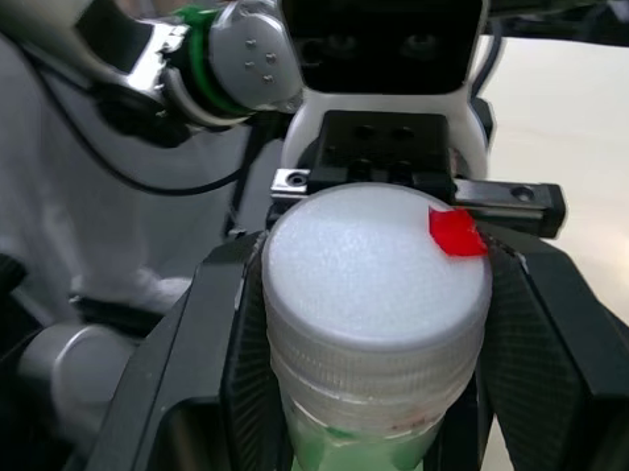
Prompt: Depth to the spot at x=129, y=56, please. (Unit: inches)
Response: Around 11.6 inches

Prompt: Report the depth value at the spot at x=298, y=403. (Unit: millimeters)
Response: Around 87 millimeters

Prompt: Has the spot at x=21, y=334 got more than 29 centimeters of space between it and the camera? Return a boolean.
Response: True

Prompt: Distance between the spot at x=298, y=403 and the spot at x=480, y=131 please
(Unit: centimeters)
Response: Around 10.5 centimeters

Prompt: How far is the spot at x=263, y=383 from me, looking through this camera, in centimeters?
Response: Around 7.7 centimeters

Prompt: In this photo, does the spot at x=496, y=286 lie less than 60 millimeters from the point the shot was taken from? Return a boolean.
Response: False

